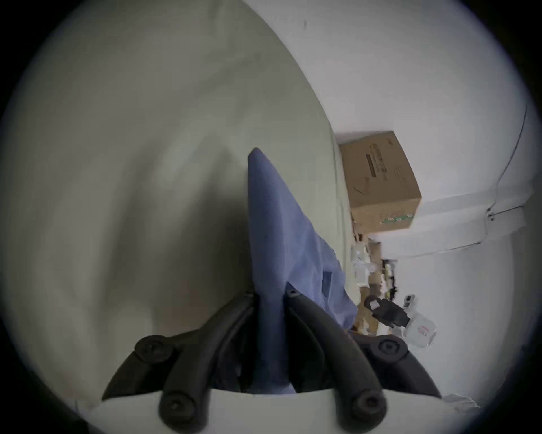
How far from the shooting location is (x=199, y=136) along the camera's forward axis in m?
0.111

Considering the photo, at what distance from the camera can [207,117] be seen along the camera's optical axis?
0.118m

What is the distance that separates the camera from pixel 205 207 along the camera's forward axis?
115 millimetres

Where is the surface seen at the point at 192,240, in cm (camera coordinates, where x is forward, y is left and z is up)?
(10.2, 5.5, -1.6)

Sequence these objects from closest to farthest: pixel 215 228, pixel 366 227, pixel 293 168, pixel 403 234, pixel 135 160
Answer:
pixel 135 160 < pixel 215 228 < pixel 293 168 < pixel 366 227 < pixel 403 234

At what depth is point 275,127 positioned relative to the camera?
0.734 ft

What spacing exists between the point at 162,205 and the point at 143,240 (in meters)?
0.025

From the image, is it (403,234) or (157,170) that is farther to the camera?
(403,234)

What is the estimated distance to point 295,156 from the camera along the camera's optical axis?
0.895ft

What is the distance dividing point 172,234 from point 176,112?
0.093 meters

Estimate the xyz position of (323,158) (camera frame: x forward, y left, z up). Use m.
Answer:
(0.482, -0.171, 0.191)

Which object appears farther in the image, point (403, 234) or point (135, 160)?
point (403, 234)

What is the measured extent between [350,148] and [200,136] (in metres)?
1.276

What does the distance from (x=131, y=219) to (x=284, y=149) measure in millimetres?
225

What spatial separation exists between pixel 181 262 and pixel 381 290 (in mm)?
2559

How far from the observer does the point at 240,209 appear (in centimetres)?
14.5

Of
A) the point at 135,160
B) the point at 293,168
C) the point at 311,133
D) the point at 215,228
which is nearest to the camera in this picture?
the point at 135,160

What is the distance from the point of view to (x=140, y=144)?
2.84 inches

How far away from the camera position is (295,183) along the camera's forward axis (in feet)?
0.837

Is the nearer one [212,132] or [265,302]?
[265,302]

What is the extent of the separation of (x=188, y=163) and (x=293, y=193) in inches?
6.60

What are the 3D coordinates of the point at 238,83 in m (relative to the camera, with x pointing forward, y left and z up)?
(0.158, 0.043, 0.174)

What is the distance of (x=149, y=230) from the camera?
0.077 m
